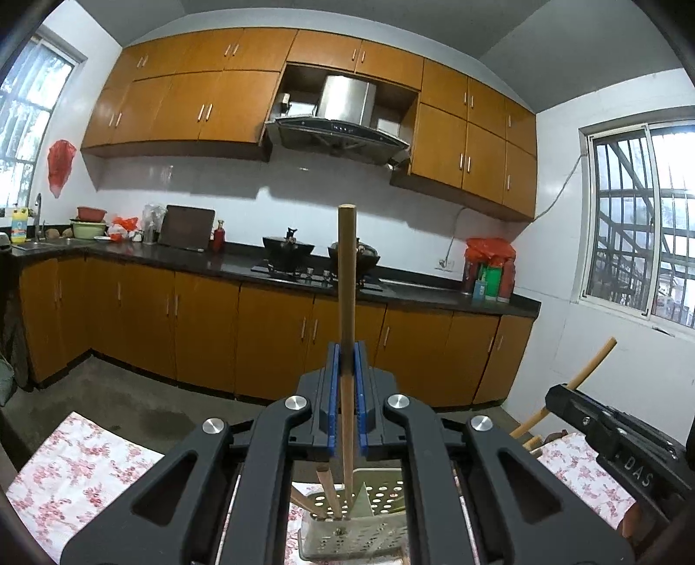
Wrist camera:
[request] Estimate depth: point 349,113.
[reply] 1.4 metres.
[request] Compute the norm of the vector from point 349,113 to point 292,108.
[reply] 0.5 metres.
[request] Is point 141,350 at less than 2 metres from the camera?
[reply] Yes.
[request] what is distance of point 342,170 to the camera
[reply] 1.8 metres.
